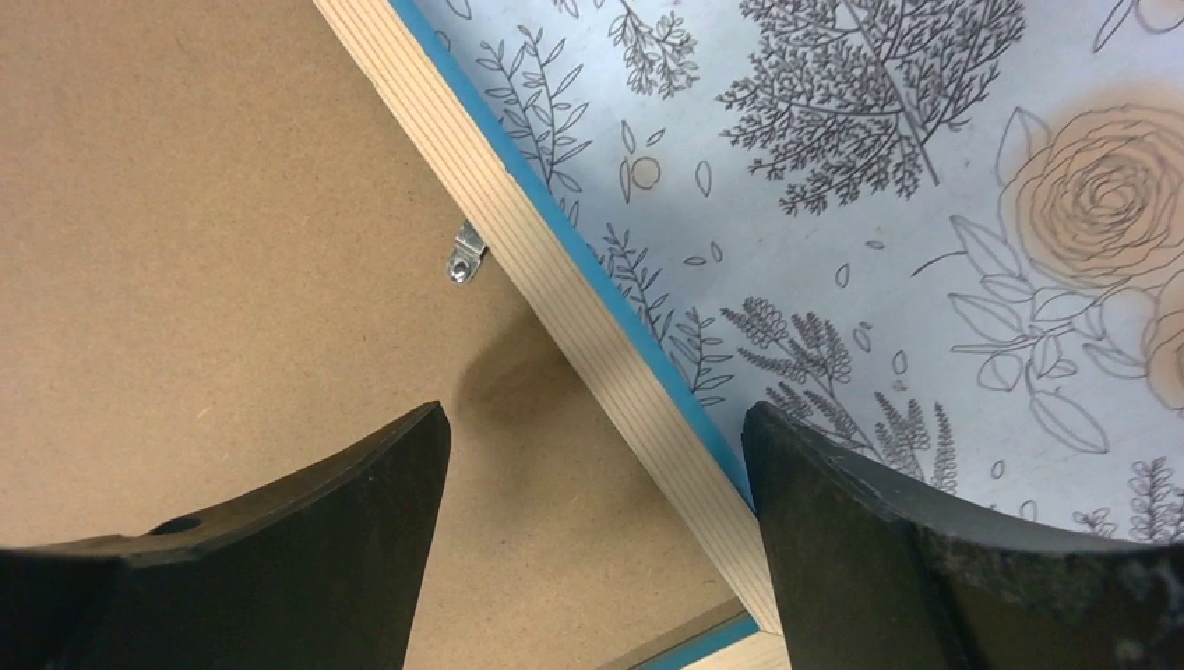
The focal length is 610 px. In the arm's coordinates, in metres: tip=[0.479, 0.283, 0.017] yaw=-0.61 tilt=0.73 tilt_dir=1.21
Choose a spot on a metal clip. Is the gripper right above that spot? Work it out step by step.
Metal clip: at (465, 254)
Going straight down, the gripper lands at: (597, 412)
Offset right in the picture ≈ -0.035 m
Offset up in the picture ≈ 0.039 m
Picture right, in the arm's axes = (cos(yaw), sin(yaw)) = (cos(-0.61), sin(-0.61)) = (0.820, -0.573)
Picture up, in the arm's axes = (-sin(yaw), cos(yaw)) = (0.573, 0.820)
Move = offset right · picture right + offset up · picture up = -0.035 · (0.820, -0.573) + 0.039 · (0.573, 0.820) = (-0.006, 0.052) m
Goal = tip + move = (0.479, 0.283) + (-0.006, 0.052) = (0.473, 0.335) m
Length of the move = √((-0.006)² + 0.052²) = 0.052 m
Lined up (within 0.02 m)? 0.052 ≥ 0.02, so no
